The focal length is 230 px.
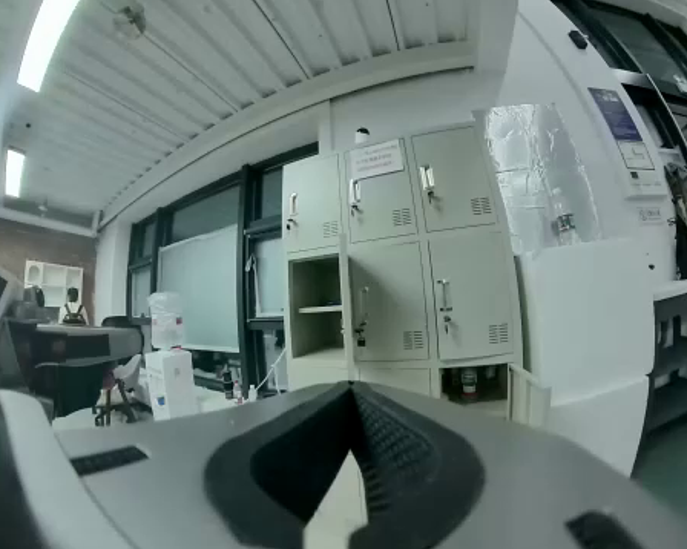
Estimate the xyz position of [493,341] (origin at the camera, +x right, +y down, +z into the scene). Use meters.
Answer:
(0.497, 0.225, 0.676)

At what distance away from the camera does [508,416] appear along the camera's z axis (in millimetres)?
657

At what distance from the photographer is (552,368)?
21.55 inches

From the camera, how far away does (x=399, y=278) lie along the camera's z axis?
81.6 cm

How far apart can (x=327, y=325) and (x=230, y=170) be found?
206.2cm

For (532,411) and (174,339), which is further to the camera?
(174,339)

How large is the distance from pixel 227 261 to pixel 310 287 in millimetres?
1447

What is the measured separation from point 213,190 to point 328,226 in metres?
2.250

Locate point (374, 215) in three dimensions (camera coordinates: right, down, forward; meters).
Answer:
(0.121, -0.229, 0.874)

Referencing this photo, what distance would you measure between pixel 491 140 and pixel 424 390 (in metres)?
1.027

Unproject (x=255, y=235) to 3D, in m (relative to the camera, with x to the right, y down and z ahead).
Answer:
(-0.808, -0.356, 2.038)

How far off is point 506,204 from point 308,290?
964 mm

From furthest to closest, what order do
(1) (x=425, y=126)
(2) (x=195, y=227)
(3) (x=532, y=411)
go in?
(2) (x=195, y=227), (1) (x=425, y=126), (3) (x=532, y=411)

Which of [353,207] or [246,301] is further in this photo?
[246,301]

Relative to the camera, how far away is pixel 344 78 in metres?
1.429

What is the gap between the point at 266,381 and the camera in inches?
77.92

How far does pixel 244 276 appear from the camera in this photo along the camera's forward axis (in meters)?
1.978

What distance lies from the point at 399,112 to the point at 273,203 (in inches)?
54.93

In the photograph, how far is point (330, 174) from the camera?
3.175 feet

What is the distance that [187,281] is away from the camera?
8.048 ft

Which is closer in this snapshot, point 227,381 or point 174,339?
point 174,339

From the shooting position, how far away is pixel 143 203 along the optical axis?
2.665 meters

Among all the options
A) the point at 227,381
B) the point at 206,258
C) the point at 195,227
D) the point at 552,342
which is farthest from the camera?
the point at 195,227
